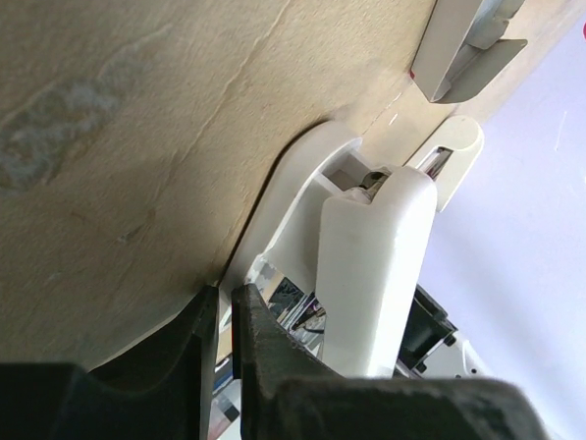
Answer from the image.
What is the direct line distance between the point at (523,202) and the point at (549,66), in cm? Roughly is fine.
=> ~21 centimetres
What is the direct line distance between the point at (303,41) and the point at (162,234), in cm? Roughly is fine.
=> ~5 centimetres
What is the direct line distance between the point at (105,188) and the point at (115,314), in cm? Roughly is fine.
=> ~5 centimetres
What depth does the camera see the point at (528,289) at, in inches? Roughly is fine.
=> ~30 inches
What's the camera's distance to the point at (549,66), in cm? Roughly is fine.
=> ~67 centimetres
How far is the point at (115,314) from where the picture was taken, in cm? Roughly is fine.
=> ~10 centimetres
